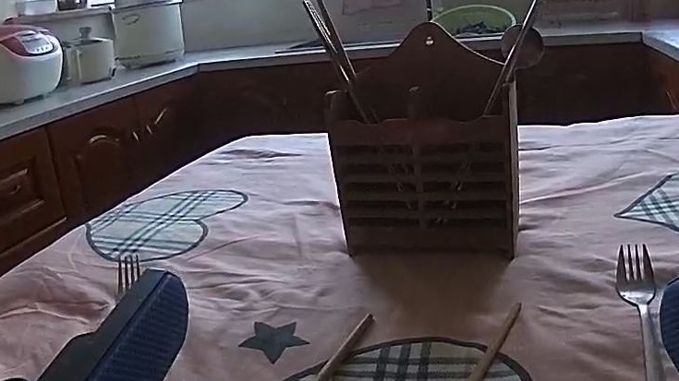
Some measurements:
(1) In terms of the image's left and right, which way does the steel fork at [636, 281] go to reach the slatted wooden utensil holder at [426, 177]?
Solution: Left
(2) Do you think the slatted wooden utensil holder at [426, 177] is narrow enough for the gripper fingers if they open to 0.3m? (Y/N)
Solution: Y
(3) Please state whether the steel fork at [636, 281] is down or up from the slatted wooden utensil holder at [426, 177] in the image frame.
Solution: Down
